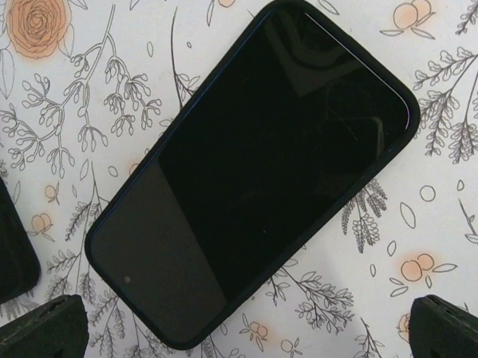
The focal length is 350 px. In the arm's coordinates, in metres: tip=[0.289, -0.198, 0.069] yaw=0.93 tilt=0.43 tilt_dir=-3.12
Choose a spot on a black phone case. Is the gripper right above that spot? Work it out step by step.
Black phone case: at (341, 36)
Where the gripper would land: (283, 261)
Error right in the picture ≈ 0.022 m
Error up in the picture ≈ 0.089 m
Picture right, in the arm's axes = (cos(yaw), sin(yaw)) = (cos(0.93), sin(0.93)) = (0.598, 0.802)
Picture up, in the arm's axes = (-sin(yaw), cos(yaw)) = (-0.802, 0.598)
Move = error right · picture right + error up · picture up = 0.022 · (0.598, 0.802) + 0.089 · (-0.802, 0.598) = (-0.058, 0.071) m
Target = tip + move = (0.289, -0.198) + (-0.058, 0.071) = (0.231, -0.127) m
Length of the move = √((-0.058)² + 0.071²) = 0.092 m
Lined up (within 0.02 m)? 0.092 ≥ 0.02, so no
